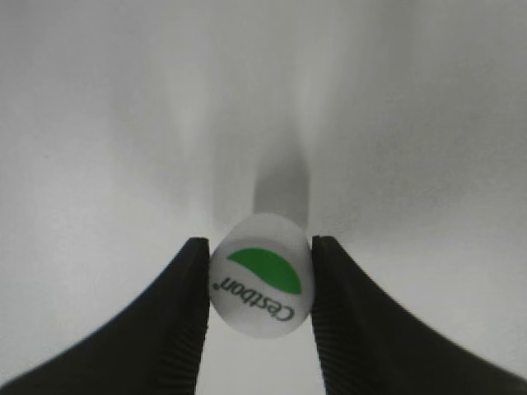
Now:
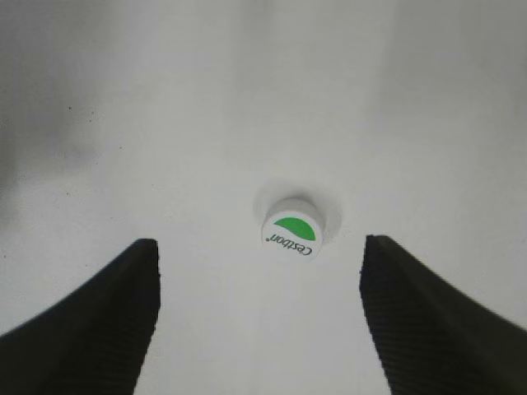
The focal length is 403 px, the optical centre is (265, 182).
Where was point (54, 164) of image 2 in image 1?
out of view
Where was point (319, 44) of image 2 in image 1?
out of view
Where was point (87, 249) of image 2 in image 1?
out of view
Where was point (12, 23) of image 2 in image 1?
out of view
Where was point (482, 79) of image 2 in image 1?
out of view
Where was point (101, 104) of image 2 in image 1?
out of view
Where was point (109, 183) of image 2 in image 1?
out of view
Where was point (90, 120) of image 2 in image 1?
out of view
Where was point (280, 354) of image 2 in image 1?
out of view
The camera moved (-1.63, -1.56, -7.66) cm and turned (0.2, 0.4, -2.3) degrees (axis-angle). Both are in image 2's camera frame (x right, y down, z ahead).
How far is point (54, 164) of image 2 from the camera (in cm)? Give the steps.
Match in image 1: out of view, so can't triangulate
Estimated depth ≈ 20.8 cm
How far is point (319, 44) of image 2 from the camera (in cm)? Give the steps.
Match in image 1: out of view, so can't triangulate
Estimated depth ≈ 16.2 cm
